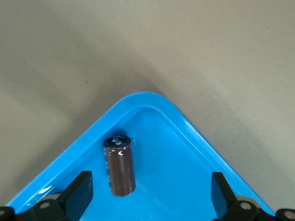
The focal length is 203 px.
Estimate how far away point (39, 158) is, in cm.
23.8
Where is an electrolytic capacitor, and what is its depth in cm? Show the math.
Location: (120, 165)
Opposite edges: (116, 136), (124, 196)
Apparent size = √((124 - 116)² + (196 - 136)²) = 61 px
Physical size ≈ 6.4 cm
Distance = focal length · physical size / apparent size = 203 · 6.4 / 61 = 21.3 cm
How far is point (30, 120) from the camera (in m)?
0.23
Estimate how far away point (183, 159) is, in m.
0.24
